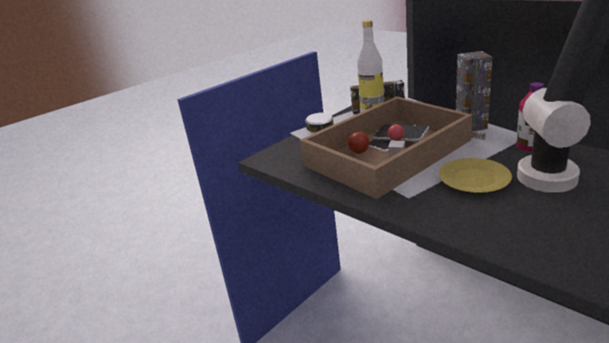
- When you look at this picture and think about how far things are from the camera, which would you say is nearer, the spot at pixel (401, 295) or the bottle seen at (370, 70)?
A. the bottle seen at (370, 70)
B. the spot at pixel (401, 295)
- A
- Determine whether the phone seen at (409, 132) or the spot at pixel (97, 308) is closer to the camera.
A. the spot at pixel (97, 308)
B. the phone seen at (409, 132)
- B
- Estimate how far from the lens the plate seen at (475, 175) is.
A. 60.1 centimeters
B. 179.6 centimeters
C. 103.9 centimeters
D. 34.8 centimeters
- C
- Give the depth of the box seen at (474, 87) relative to the camera.
A. 56.1 centimeters
B. 26.4 centimeters
C. 119.0 centimeters
- C
- Which of the spot at pixel (389, 185) and the spot at pixel (470, 55) is at the front, depth-wise?
A. the spot at pixel (470, 55)
B. the spot at pixel (389, 185)
- B
- Which is more close to camera, the spot at pixel (497, 78) or the spot at pixel (507, 154)?
A. the spot at pixel (507, 154)
B. the spot at pixel (497, 78)
- A
- Say the depth of the spot at pixel (328, 176).
A. 163.4 centimeters
B. 112.6 centimeters
C. 77.6 centimeters
D. 237.1 centimeters
- B
- How far is the bottle seen at (370, 70) located from the box seen at (474, 87)?
A. 58.5 centimeters
B. 15.6 centimeters
C. 30.3 centimeters
- C
